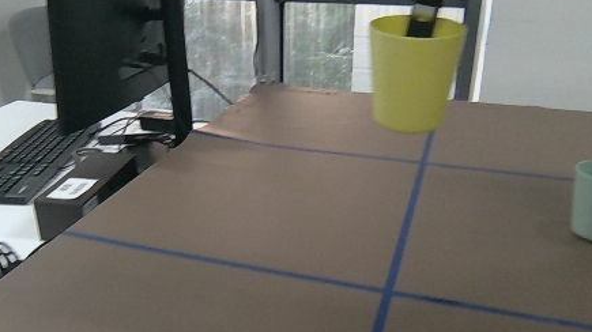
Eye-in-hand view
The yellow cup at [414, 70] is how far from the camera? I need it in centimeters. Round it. Maybe 50 cm.
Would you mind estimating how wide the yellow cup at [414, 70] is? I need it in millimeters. About 67 mm across.
